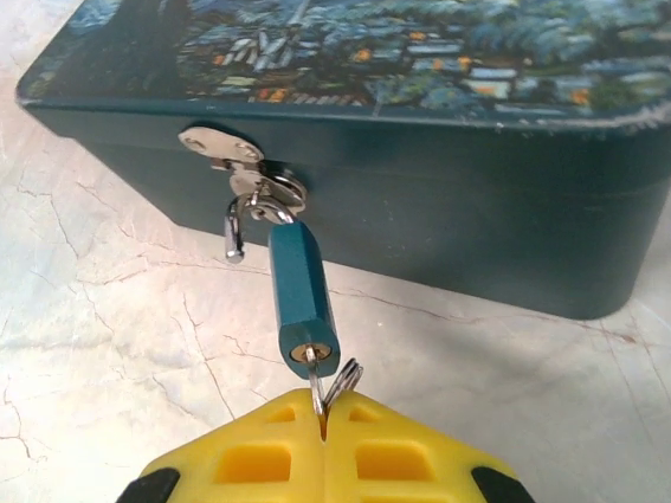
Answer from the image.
Input: Tell me by how much the point at (31, 174) is farther from the camera than the point at (298, 92). I need it in cm. Just the number.
Output: 17.4
Input: Tell me by how much the point at (572, 321) is farther from the camera than the point at (600, 223). I need it in cm. Just the number.
Output: 3.7
Input: Tell me by how much the point at (215, 356) is farther from the camera than the point at (497, 371). I need it in cm. Just the number.
Output: 3.2
Input: How far from the camera would you say the point at (540, 305) is? I need it in cm. Just the number.
Output: 12.1
Input: Give me the direct distance from the point at (497, 371) to the point at (600, 223). I need it in cm. Just the number.
Output: 5.2
